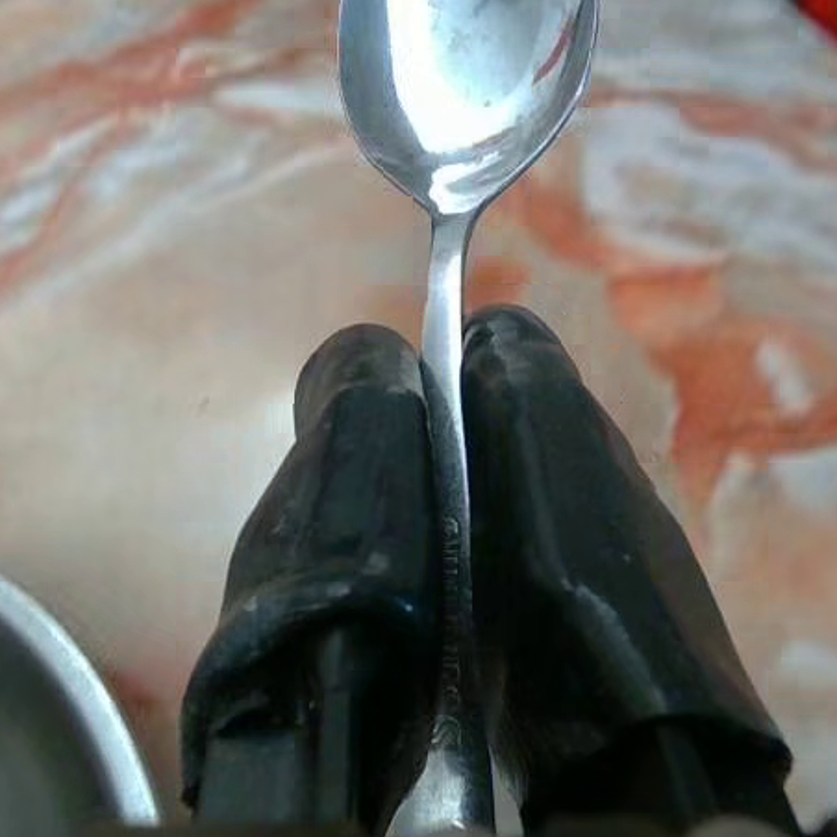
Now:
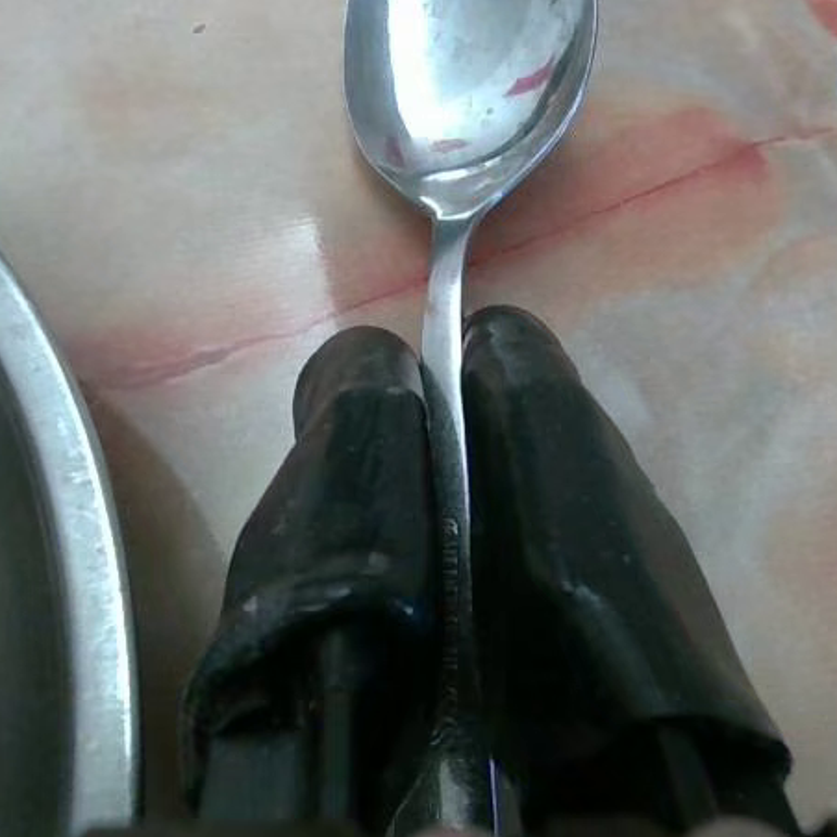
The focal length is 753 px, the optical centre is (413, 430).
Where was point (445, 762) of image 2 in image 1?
moved
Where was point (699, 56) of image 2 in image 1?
hidden
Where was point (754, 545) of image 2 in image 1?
hidden
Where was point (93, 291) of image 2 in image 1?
[130, 624]
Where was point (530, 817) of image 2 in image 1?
on the gripper
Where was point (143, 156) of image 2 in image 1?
[164, 512]
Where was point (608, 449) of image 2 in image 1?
on the gripper
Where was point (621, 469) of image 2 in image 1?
on the gripper
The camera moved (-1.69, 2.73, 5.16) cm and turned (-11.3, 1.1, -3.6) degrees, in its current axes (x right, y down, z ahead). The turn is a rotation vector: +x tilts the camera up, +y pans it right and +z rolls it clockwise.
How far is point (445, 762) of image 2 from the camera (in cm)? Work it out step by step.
Same point in image 1: it moved, so can't triangulate
Depth by eye ≈ 7.7 cm
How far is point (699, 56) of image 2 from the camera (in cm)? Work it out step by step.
Same point in image 1: hidden, so can't triangulate
Depth by eye ≈ 14.2 cm
